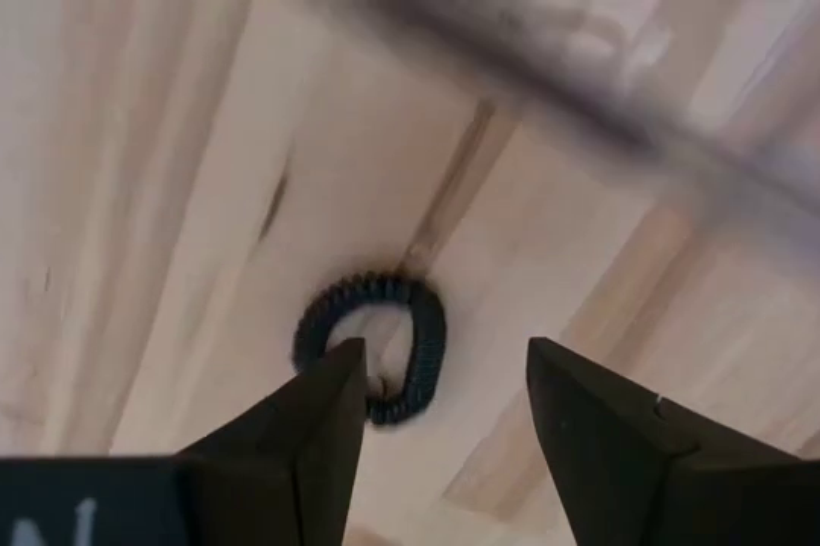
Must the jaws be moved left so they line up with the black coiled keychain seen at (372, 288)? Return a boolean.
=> true
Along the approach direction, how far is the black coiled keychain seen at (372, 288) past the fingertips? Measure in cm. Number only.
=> 3
